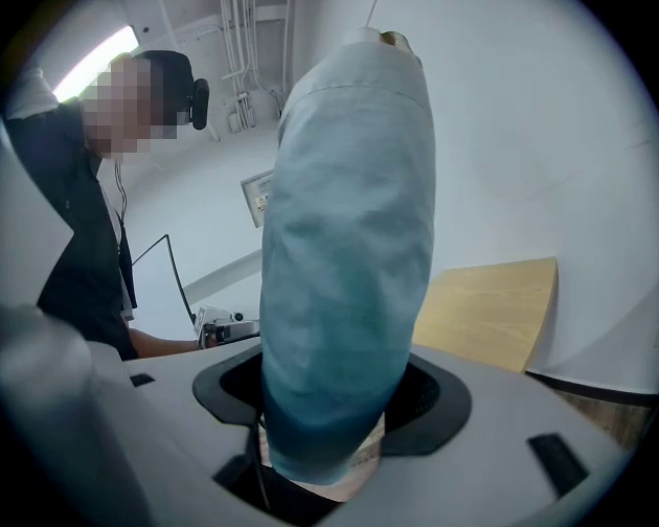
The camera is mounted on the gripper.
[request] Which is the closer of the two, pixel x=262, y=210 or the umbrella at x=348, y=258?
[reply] the umbrella at x=348, y=258
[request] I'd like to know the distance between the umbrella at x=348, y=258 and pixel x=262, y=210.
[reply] roughly 1638 millimeters
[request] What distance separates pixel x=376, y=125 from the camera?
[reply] roughly 60 millimeters
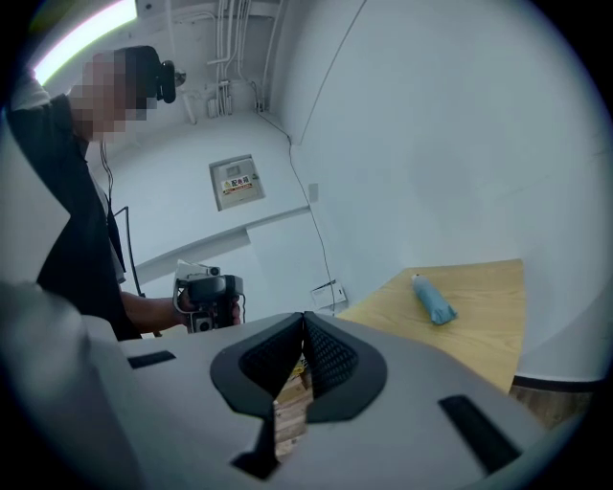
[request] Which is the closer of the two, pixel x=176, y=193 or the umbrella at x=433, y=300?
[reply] the umbrella at x=433, y=300
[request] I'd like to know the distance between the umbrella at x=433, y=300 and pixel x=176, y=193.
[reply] roughly 1982 millimeters
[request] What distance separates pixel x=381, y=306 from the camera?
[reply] roughly 532 millimeters
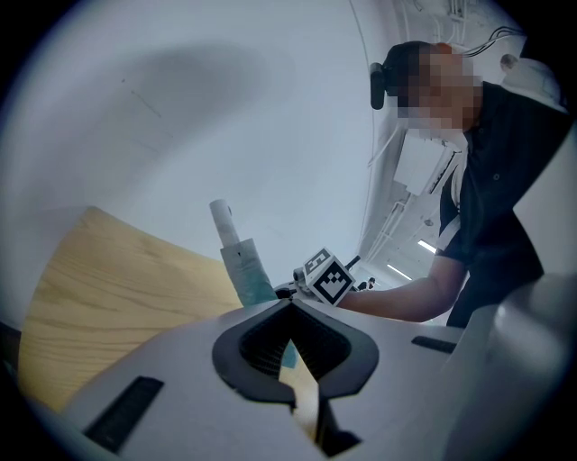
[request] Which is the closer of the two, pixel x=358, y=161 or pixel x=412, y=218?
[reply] pixel x=358, y=161
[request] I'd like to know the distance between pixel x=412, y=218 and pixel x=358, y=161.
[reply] roughly 3381 millimeters
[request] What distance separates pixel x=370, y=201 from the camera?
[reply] roughly 1965 millimeters
